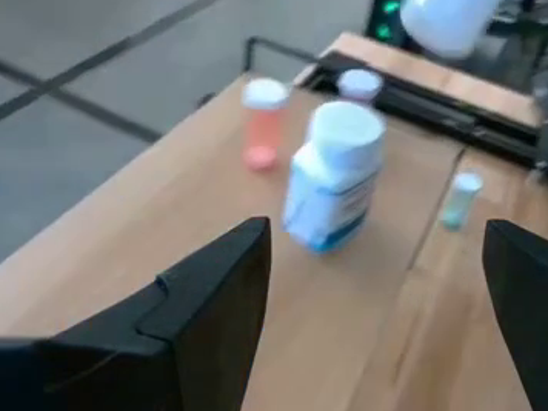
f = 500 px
Question: Is the breadth of the white bottle at x=336, y=160 smaller than 10 centimeters?
Answer: yes

Question: Need the white bottle at x=336, y=160's length. I need it in cm.
Answer: 9.0

Question: Quick one: the white bottle at x=336, y=160 or the slim vial at x=265, y=93, which is farther out from the camera?
Answer: slim vial

